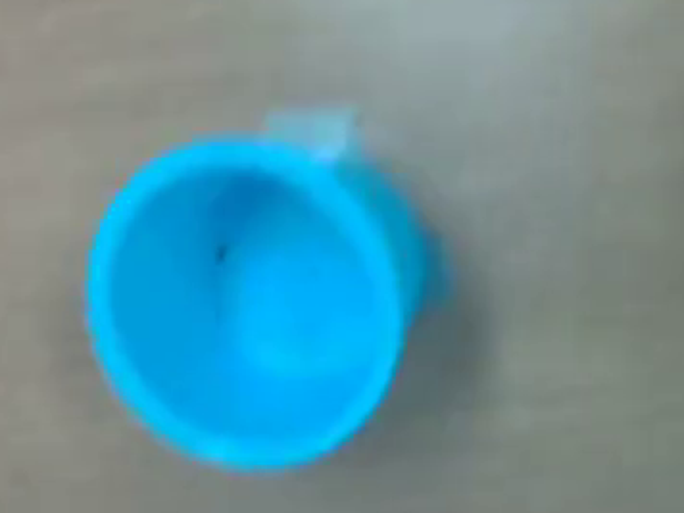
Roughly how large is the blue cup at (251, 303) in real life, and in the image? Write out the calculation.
Physical size ≈ 10.3 cm
Endpoints: (218, 462), (285, 144)
Size in the image = √((285 - 218)² + (462 - 144)²) = 325 px
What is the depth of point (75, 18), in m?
0.411
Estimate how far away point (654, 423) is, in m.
0.425
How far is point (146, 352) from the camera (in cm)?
37.7
